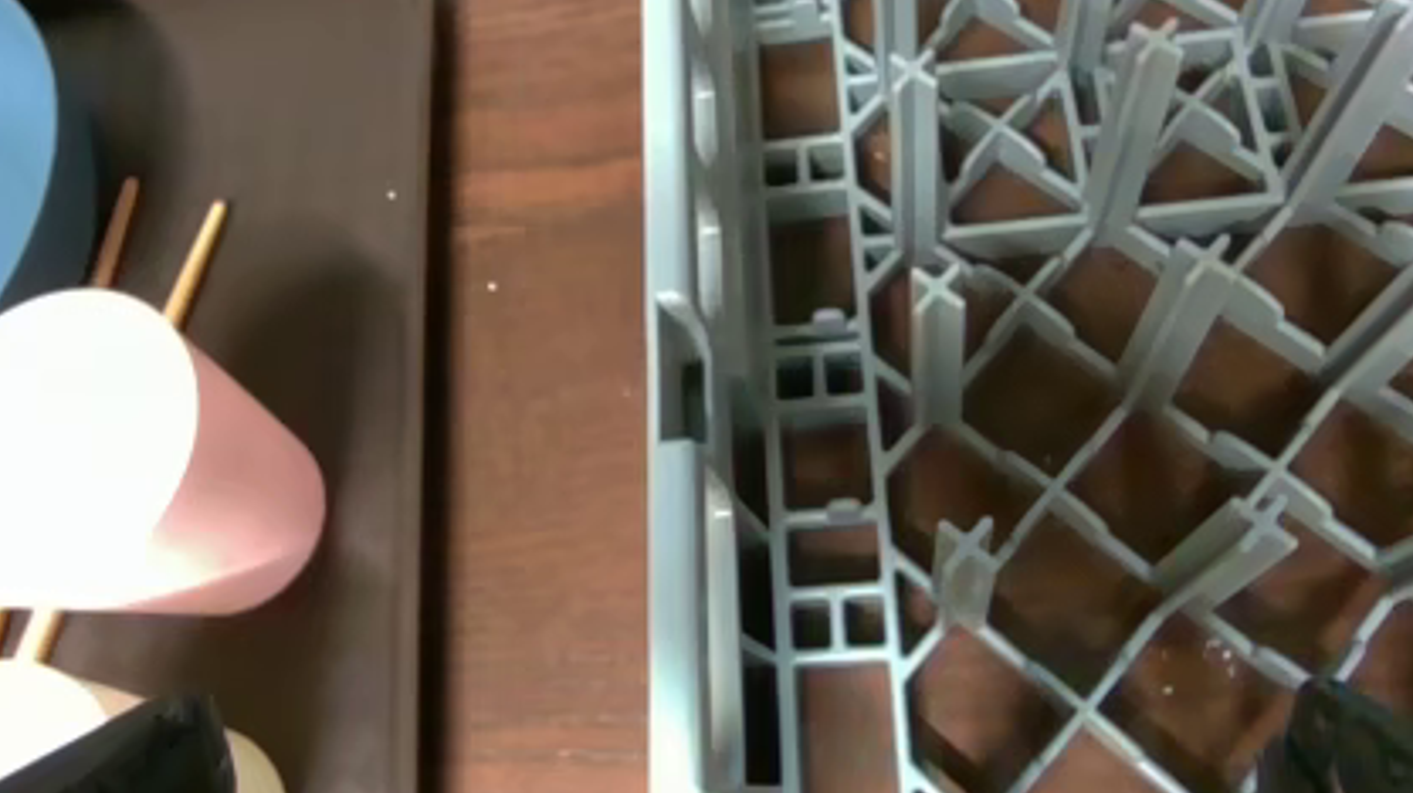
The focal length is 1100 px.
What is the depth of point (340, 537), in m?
0.325
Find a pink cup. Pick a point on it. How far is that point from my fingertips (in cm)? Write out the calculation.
Where the fingertips would meet: pixel (729, 781), depth ≈ 9.5 cm
Pink cup: pixel (106, 486), depth ≈ 24.7 cm
Forward = object depth − fingertip depth = 24.7 − 9.5 = 15.2 cm
Right of the fingertips ≈ -14.1 cm
Down from the fingertips ≈ -1.0 cm
Total distance = √(forward² + right² + down²) = √(15.2² + (-14.1)² + (-1.0)²) = 20.8 cm
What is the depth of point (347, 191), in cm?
36.7
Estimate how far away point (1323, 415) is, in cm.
27.7
